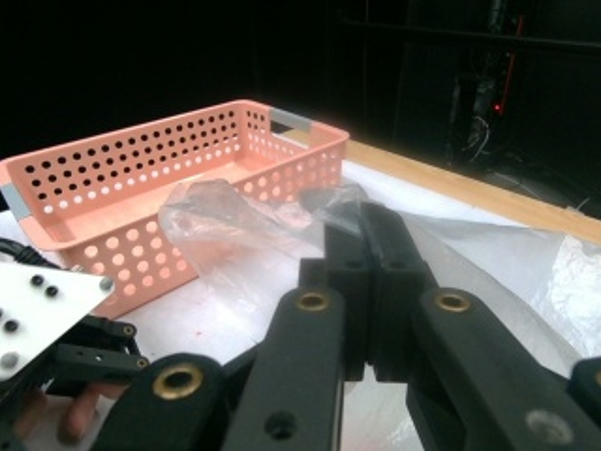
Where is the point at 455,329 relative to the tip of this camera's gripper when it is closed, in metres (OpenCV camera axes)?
(0.009, 0.008, -0.048)

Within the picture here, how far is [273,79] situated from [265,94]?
2.30 inches

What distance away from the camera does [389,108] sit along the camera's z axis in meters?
1.507

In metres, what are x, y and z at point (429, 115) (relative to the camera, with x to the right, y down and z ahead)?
(0.521, -0.444, 1.617)

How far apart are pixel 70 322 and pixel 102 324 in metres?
0.068

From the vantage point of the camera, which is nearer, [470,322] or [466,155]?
[470,322]

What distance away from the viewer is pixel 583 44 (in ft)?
2.741

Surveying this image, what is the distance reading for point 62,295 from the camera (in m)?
0.176

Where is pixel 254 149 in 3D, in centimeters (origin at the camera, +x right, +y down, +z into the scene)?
(-6.2, -10.5, 56.7)

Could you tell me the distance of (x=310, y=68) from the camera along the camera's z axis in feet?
4.810

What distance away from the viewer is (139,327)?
0.323m

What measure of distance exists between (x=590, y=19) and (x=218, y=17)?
1.357 meters

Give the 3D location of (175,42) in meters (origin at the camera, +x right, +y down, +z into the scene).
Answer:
(-0.345, -0.510, 1.154)

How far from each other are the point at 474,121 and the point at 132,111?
4.681 ft

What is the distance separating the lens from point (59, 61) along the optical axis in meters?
0.979

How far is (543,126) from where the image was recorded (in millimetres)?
1663

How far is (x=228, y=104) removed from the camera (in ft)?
1.801

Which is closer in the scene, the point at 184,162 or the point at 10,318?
the point at 10,318

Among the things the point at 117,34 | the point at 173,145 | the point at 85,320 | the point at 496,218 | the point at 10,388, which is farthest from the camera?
the point at 117,34

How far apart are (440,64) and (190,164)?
1308mm

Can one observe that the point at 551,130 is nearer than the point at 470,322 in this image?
No

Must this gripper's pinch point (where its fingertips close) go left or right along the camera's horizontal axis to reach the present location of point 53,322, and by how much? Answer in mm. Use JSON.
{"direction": "left", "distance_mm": 114}

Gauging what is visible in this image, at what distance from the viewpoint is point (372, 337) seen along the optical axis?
0.084m

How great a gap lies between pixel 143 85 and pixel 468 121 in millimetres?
1376

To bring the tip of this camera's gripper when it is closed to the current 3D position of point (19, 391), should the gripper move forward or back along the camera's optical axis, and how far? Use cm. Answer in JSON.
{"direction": "forward", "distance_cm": 8.2}

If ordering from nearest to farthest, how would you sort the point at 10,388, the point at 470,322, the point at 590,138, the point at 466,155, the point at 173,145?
1. the point at 470,322
2. the point at 10,388
3. the point at 173,145
4. the point at 590,138
5. the point at 466,155

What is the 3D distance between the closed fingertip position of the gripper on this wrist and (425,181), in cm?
42.9
